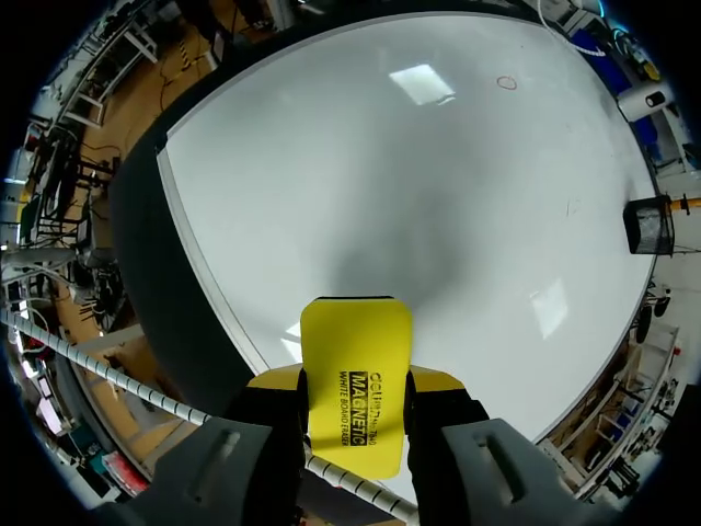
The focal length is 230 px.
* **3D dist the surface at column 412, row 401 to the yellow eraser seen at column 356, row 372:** 1 in.
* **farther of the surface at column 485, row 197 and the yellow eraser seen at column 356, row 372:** The surface at column 485, row 197.
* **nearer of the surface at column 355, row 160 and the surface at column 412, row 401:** The surface at column 412, row 401.
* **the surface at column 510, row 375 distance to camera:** 7 in.
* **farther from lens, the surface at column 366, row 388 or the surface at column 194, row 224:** The surface at column 194, row 224.
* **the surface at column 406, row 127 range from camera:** 6 in.
